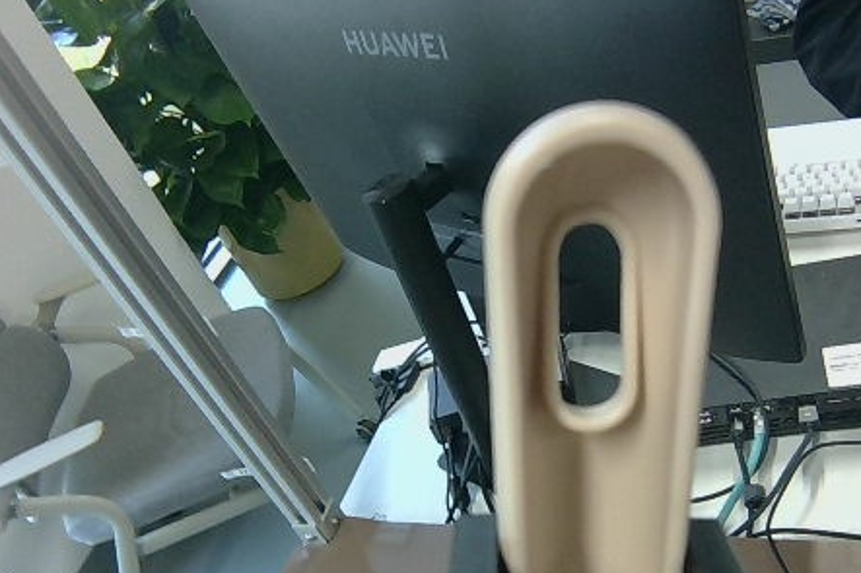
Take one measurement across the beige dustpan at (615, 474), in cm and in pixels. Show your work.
Real size ≈ 3.0 cm
Edge pixels: (496, 474), (690, 474)
Apparent size = 690 - 496 = 194 px
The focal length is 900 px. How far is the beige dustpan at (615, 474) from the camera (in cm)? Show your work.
Depth = focal length × real size / apparent size = 900 × 3.0 / 194 = 13.9 cm
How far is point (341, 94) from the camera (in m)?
0.73
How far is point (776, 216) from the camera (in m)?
0.59
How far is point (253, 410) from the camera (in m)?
0.76
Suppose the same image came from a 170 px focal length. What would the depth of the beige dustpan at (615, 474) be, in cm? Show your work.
Depth = focal length × real size / apparent size = 170 × 3.0 / 194 = 2.6 cm
